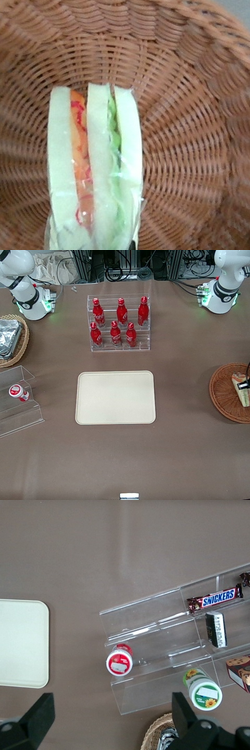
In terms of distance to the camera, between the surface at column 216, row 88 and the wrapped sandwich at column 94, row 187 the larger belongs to the surface at column 216, row 88.
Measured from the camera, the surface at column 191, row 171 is 26.0 cm away.
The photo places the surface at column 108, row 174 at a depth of 13.7 cm.
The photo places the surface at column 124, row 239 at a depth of 12.8 cm.
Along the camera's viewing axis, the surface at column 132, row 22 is 22.5 cm out.
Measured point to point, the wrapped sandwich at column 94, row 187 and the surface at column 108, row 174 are 0.8 cm apart.
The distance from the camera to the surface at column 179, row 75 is 24.5 cm.
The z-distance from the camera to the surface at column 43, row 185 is 27.6 cm.
